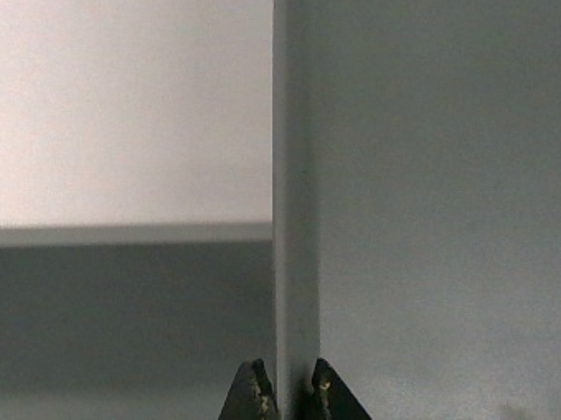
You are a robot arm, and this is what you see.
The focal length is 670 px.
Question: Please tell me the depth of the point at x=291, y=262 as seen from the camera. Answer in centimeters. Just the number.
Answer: 9.0

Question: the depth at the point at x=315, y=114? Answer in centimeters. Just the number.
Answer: 14.3

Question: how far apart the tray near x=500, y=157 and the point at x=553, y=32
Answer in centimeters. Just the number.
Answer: 3.1

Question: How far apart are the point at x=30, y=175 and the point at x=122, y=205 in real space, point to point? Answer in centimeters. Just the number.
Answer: 3.5

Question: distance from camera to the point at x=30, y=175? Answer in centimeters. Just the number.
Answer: 23.3

